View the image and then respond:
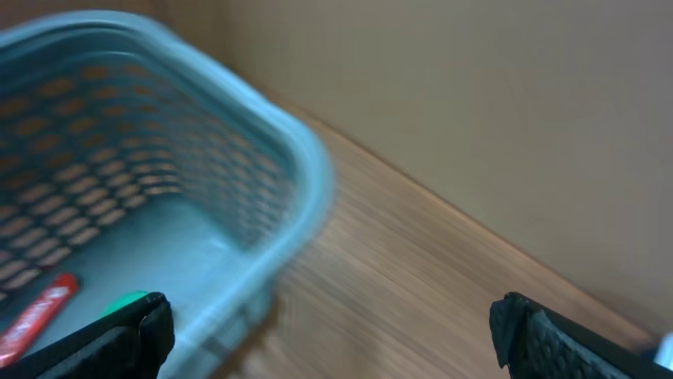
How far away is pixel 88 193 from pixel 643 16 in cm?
57.4

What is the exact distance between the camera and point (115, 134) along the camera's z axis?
1.229ft

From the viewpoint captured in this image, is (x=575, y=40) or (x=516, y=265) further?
(x=516, y=265)

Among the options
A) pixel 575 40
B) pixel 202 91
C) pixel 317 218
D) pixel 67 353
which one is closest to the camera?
pixel 67 353

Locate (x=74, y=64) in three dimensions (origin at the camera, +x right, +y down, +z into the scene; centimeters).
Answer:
(-23.9, -11.4, 30.6)

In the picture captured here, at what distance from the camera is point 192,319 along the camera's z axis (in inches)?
6.93

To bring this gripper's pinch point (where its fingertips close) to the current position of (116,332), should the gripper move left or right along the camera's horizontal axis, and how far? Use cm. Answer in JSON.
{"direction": "left", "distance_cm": 4.6}

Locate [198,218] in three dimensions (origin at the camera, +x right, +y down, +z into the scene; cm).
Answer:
(-19.3, 3.9, 47.1)

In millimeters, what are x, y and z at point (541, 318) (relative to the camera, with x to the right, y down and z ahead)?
(47, 29, 78)

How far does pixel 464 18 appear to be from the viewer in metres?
0.373

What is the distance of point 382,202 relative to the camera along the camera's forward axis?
57.3cm

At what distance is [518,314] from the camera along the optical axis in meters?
0.087

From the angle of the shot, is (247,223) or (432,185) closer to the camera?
(247,223)

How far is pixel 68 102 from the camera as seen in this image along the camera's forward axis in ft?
1.057

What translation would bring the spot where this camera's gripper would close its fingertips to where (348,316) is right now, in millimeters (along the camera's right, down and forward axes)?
(16, 137, 367)

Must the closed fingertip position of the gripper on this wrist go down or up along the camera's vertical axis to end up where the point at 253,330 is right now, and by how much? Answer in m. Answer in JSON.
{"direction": "down", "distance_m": 0.146}

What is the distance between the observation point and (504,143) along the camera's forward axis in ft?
1.454

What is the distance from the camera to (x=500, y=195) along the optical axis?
50.3 cm

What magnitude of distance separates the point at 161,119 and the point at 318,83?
0.297 metres

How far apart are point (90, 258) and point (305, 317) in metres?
0.282

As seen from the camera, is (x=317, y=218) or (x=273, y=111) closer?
(x=317, y=218)

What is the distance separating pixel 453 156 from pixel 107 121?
44.5cm

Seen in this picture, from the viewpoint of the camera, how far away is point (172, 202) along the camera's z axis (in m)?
0.476

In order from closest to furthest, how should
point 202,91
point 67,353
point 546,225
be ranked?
point 67,353 < point 202,91 < point 546,225

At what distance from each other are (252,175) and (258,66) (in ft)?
1.420

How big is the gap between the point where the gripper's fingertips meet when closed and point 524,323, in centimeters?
4.9

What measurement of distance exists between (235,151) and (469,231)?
40.9 cm
